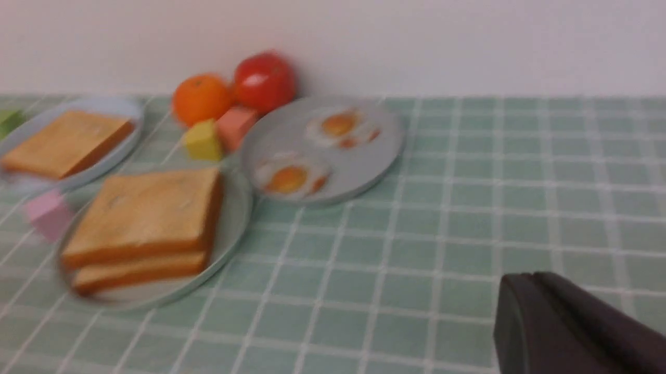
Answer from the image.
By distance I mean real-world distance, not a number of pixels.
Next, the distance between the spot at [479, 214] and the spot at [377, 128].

Approx. 17.0cm

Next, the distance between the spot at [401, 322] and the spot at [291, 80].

Approx. 34.1cm

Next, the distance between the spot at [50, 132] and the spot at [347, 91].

Approx. 38.8cm

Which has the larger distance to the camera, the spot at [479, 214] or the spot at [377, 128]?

The spot at [377, 128]

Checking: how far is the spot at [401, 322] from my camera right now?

Approx. 37.5cm

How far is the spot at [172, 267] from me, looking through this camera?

Approx. 41.9cm

